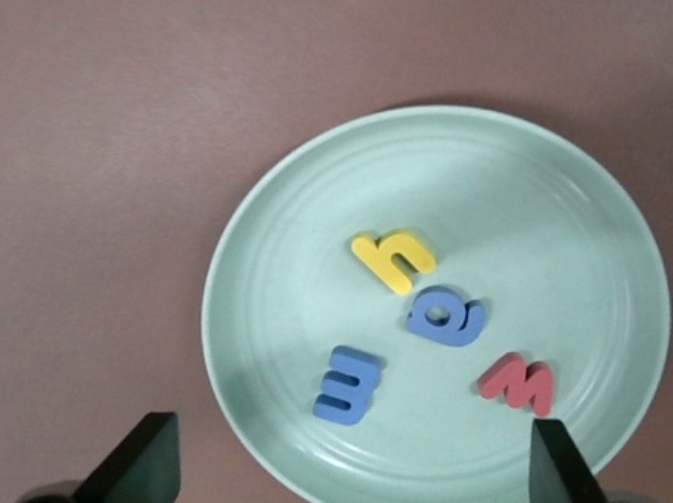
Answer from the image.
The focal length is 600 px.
Q: Depth of pixel (407, 449) minus depth of pixel (578, 160), in cm? Format: JSON
A: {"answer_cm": 7.3}
Q: What's the range from the camera to pixel (538, 53), in cm? Format: JSON
A: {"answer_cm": 23.9}
Q: Taking 20 centimetres as the threshold, is pixel (461, 69) beyond it from the camera? Format: JSON
A: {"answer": true}
